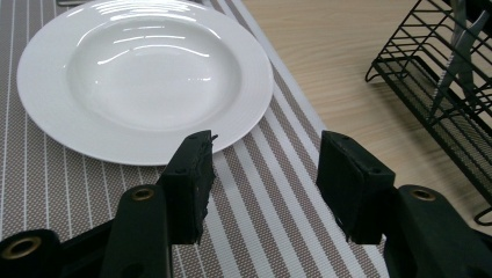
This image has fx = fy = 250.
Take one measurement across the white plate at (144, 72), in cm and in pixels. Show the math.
True size ~ 20.2 cm
Opposite edges: (17, 82), (272, 82)
Size in pixels = 272 - 17 = 255 px
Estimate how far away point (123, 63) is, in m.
0.254
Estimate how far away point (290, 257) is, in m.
0.189
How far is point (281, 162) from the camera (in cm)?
23.3
